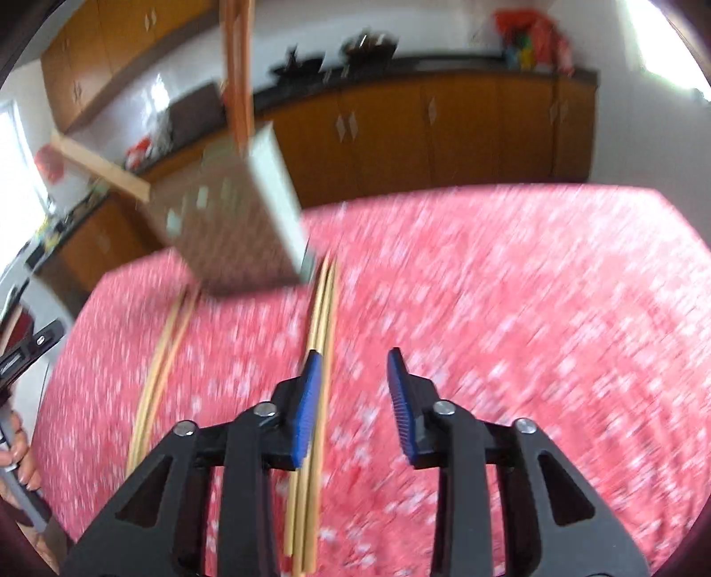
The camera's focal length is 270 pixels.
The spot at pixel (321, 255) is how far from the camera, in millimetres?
about 300 millimetres

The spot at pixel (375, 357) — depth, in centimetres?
about 19.9 centimetres

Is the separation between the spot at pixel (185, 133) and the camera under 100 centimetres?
no

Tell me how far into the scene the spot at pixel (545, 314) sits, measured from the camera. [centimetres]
about 18.7 centimetres

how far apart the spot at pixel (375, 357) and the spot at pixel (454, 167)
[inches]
about 54.9 inches

